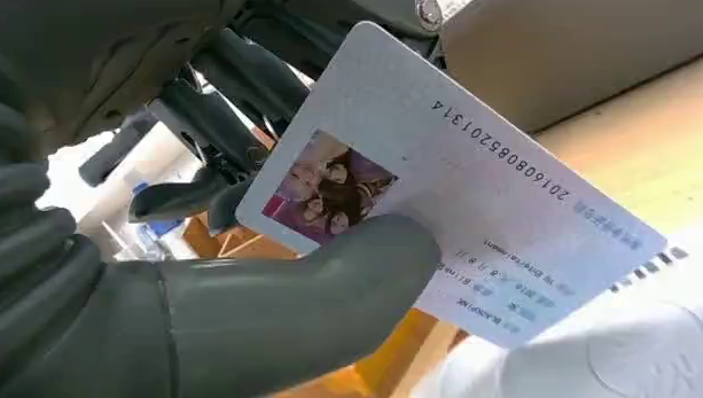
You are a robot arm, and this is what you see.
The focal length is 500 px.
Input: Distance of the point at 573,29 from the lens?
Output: 0.352 m
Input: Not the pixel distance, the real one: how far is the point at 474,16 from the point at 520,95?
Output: 0.075 m
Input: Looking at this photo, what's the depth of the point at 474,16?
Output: 0.381 m
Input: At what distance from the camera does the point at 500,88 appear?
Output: 0.403 m
